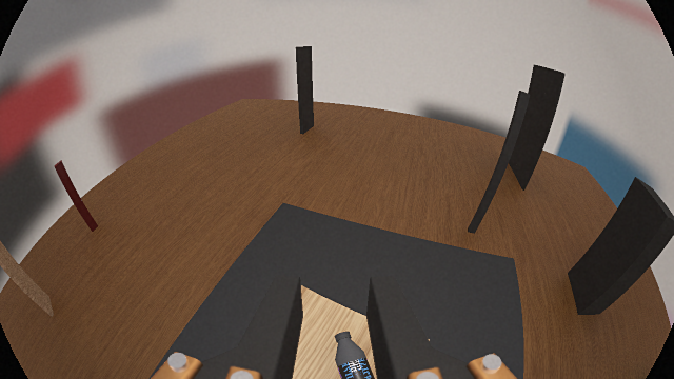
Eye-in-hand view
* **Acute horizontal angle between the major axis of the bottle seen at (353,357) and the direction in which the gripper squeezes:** 74 deg
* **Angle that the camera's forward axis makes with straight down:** 53 deg
